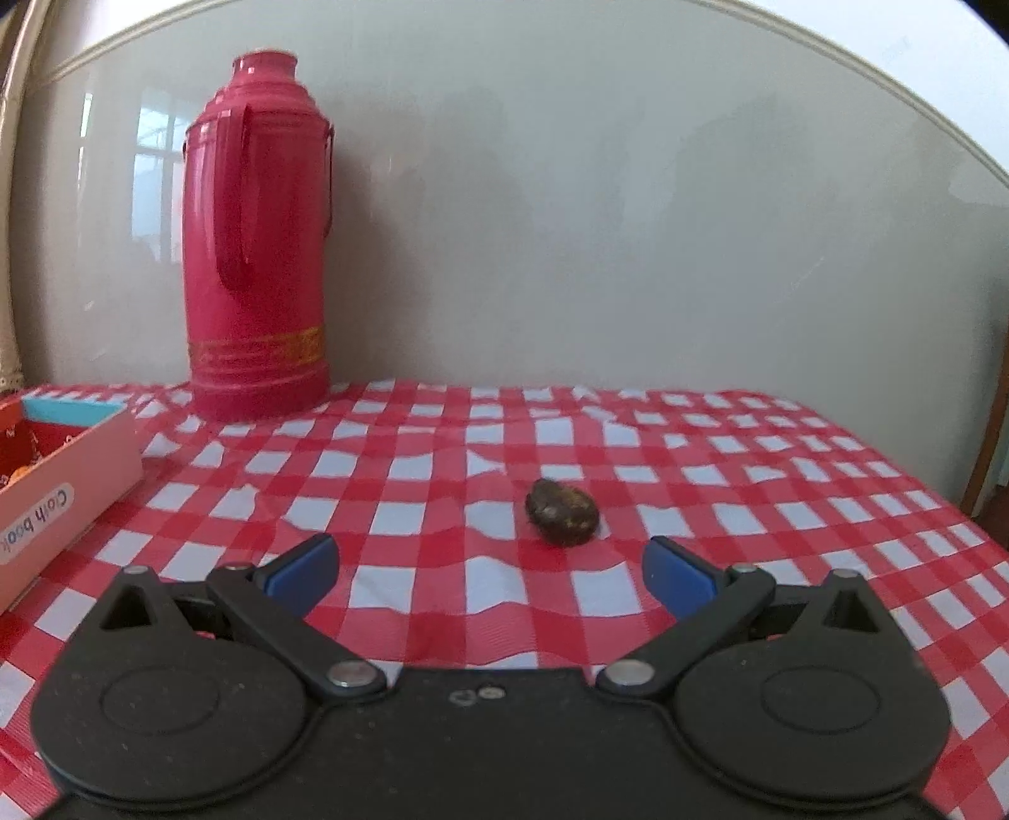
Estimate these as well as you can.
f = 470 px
In the robot's view, is the dark wrinkled fruit near (565, 513) narrower than 83 mm? (Y/N)
Answer:
Y
in this photo, which way does the tall red plastic thermos flask near (257, 189) have to slide to end up at the dark wrinkled fruit near (565, 513): right or left?
Answer:
right
in the photo, does the dark wrinkled fruit near (565, 513) have to go down or up to get to the tall red plastic thermos flask near (257, 189)?
Answer:
up
